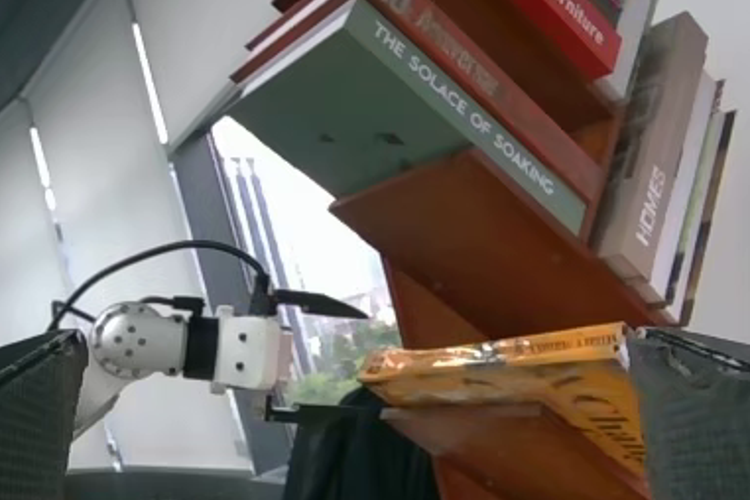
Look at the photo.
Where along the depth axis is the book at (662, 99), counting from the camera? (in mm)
Somewhere near 534 mm.
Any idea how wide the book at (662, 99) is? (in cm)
4.3 cm, roughly.
